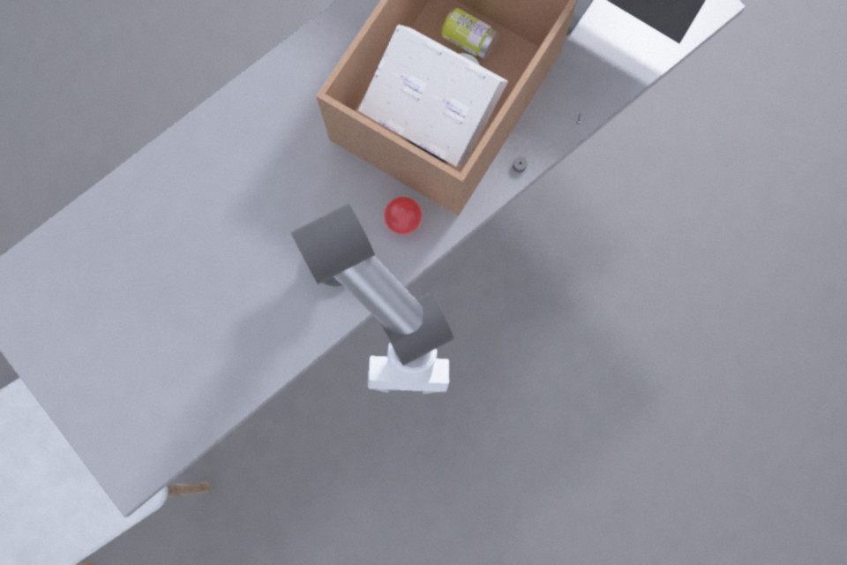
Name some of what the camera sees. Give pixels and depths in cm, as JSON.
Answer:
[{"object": "box", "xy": [431, 95], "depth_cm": 158.9}]

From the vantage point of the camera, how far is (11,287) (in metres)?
1.732

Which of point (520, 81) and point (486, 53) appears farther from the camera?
point (486, 53)

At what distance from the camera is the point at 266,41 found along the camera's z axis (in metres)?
2.775

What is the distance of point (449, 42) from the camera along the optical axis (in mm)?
1824

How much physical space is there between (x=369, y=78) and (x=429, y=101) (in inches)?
8.65

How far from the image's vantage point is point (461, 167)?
1.771 metres

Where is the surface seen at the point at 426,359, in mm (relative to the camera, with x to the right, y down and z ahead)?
(5, 117, 1357)

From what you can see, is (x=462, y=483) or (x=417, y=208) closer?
(x=417, y=208)

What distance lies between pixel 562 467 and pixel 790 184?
1.084 meters

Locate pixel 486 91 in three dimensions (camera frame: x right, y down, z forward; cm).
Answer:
(11.0, -33.2, 155.9)

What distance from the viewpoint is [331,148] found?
70.23 inches

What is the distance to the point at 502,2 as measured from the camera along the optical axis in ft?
5.719

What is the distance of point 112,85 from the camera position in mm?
2750

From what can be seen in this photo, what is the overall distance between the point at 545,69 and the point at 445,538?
1.354 metres

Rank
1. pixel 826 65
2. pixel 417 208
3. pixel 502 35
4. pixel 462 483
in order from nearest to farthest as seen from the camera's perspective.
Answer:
pixel 417 208, pixel 502 35, pixel 462 483, pixel 826 65

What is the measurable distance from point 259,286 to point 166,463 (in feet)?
1.219

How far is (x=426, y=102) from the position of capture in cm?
159.5
